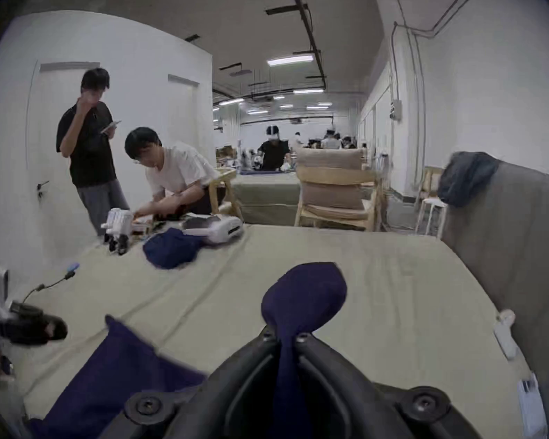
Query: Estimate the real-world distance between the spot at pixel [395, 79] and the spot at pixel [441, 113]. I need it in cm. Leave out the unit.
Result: 117.2
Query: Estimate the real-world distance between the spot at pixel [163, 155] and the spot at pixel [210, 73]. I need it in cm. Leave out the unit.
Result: 339.2
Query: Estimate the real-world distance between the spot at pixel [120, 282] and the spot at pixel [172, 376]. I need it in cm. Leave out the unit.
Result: 46.3
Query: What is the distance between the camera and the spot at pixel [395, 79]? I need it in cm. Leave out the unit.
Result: 271.5
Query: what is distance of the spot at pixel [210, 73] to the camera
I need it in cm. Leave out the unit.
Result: 315.7
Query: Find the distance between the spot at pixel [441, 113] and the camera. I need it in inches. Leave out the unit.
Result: 84.5
